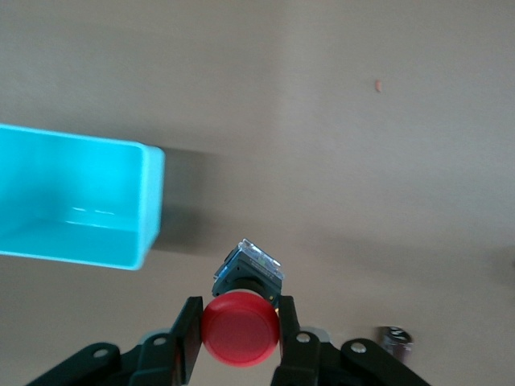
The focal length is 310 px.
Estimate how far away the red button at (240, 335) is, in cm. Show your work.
Actual size ≈ 3.5 cm
Endpoints: (240, 292), (240, 366)
Apparent size = 366 - 292 = 74 px
Distance from the camera = focal length · actual size / apparent size = 310 · 3.5 / 74 = 14.7 cm
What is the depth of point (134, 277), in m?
0.344
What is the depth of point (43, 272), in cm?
34.2
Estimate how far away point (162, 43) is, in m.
0.296
